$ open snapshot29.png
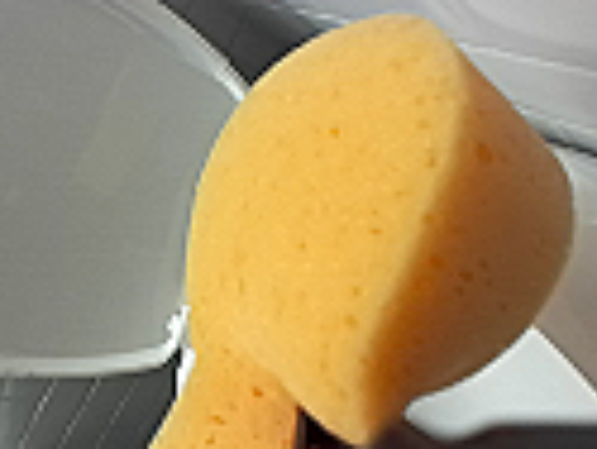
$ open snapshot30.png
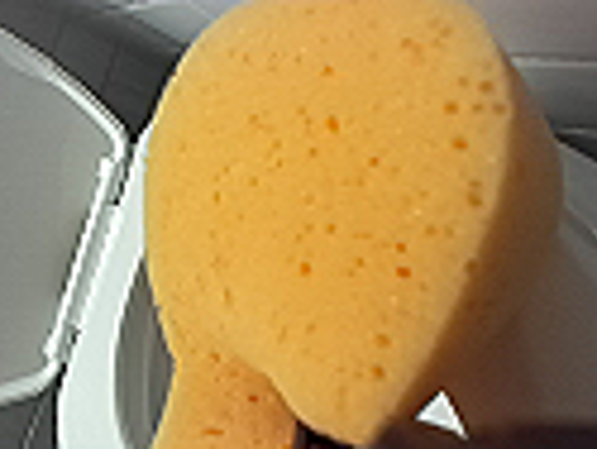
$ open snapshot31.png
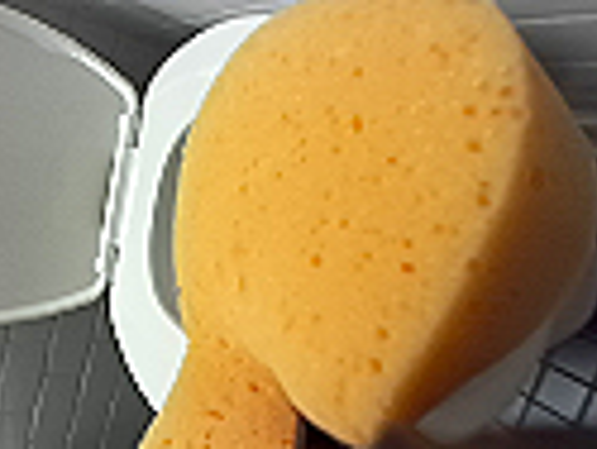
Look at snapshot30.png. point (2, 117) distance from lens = 363 mm
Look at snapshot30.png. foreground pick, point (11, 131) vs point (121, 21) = point (11, 131)
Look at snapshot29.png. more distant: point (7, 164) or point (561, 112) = point (7, 164)
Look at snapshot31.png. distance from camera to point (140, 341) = 436 mm
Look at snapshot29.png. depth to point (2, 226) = 363 mm
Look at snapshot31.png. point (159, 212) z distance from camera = 486 mm
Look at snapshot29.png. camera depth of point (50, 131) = 361 mm
